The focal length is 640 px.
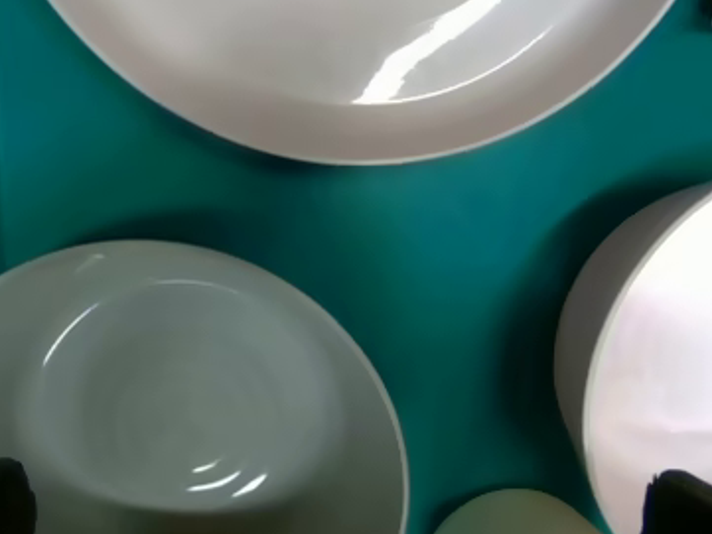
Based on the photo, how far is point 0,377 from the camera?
0.545 ft

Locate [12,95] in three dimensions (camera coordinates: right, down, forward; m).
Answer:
(-0.093, -0.047, 0.171)

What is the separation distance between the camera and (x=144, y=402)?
0.19m

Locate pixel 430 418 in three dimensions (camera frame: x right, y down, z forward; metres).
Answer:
(0.023, 0.047, 0.197)

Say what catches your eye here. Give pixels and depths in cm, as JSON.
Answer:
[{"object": "grey-white bowl", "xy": [144, 428], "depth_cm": 18.7}, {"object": "white plate", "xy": [359, 12], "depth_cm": 17.3}]

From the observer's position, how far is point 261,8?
171mm

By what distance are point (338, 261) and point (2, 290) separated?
87 mm

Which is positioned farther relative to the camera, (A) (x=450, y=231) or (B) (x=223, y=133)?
(A) (x=450, y=231)

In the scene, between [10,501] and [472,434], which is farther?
[472,434]

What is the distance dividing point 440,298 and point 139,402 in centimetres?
9.4

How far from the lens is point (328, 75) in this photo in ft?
0.57

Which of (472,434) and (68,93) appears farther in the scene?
(472,434)

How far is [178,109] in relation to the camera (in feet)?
0.51

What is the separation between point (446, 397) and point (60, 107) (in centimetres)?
13.9

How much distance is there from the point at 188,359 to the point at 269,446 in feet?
0.12

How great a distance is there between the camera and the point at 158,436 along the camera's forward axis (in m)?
0.19

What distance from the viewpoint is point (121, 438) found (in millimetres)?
187

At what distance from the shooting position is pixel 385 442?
15.4 centimetres
